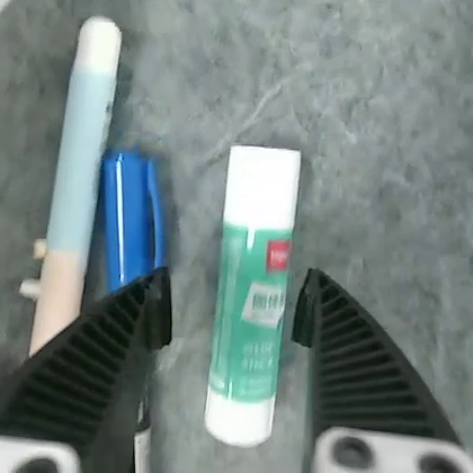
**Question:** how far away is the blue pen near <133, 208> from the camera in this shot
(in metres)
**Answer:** It's 0.143 m away.

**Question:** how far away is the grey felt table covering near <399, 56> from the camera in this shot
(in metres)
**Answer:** It's 0.152 m away.

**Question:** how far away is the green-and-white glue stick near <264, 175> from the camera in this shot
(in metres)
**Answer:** It's 0.140 m away.

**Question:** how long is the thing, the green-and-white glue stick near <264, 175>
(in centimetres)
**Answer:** Probably 8.6 cm.

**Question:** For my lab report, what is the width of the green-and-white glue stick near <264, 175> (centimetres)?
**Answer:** Best guess: 1.9 cm.

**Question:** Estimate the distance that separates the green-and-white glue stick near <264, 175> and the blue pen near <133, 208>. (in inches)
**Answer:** My estimate is 1.5 in.

